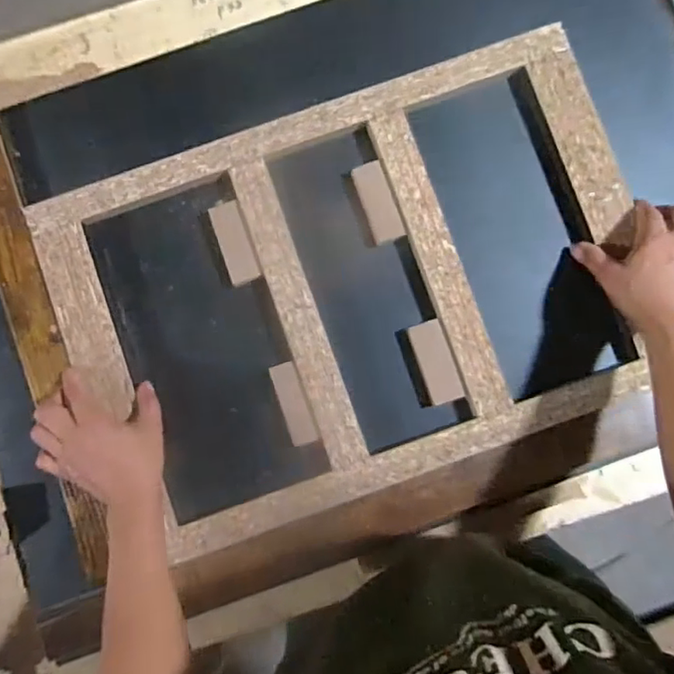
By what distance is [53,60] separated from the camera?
0.629 m

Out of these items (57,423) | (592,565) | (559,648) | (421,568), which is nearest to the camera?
(559,648)

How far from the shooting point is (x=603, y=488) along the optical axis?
1.972ft

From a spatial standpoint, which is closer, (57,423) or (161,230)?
(57,423)

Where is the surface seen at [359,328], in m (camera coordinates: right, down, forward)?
(0.023, -0.009, 0.596)

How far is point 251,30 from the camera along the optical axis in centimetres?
62.6

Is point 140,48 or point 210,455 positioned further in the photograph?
point 140,48

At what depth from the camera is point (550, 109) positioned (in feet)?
1.904

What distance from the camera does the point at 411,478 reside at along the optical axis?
563 millimetres

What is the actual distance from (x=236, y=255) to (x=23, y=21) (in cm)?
36.2

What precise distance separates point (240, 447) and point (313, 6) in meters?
0.479

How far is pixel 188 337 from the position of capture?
0.580m

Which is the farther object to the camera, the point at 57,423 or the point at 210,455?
the point at 210,455

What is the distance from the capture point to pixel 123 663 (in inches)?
16.56

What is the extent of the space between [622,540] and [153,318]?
128.6 cm

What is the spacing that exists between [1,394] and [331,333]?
32.9 centimetres

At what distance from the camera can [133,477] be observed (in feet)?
1.641

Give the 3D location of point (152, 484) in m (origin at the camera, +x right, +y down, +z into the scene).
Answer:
(-0.161, 0.128, 0.506)

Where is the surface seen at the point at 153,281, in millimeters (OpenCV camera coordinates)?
(-184, -56, 583)

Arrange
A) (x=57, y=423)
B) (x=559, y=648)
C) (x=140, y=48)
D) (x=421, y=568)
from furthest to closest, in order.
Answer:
(x=140, y=48) > (x=421, y=568) > (x=57, y=423) > (x=559, y=648)

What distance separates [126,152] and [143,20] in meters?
0.142

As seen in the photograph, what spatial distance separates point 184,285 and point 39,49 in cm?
31.2

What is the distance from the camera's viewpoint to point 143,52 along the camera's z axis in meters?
0.624
